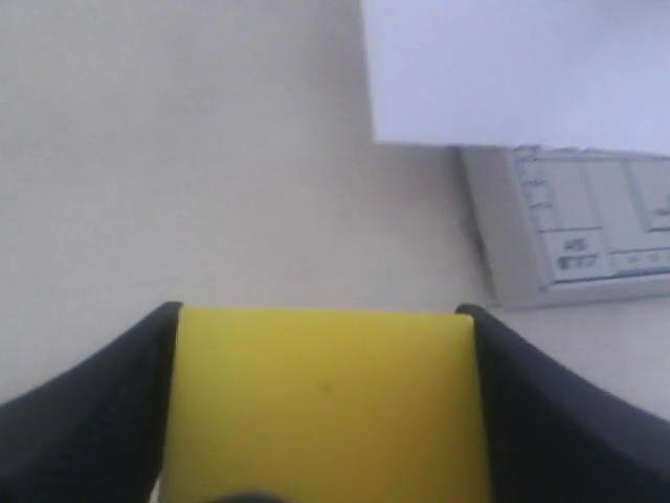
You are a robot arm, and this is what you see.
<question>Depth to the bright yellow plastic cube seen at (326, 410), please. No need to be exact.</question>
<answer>9cm.</answer>
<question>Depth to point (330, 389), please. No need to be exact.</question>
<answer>9cm.</answer>
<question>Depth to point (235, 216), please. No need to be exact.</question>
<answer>20cm.</answer>
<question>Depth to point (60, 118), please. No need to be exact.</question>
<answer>20cm.</answer>
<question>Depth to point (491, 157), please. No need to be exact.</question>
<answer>22cm.</answer>
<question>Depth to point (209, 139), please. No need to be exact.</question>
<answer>21cm.</answer>
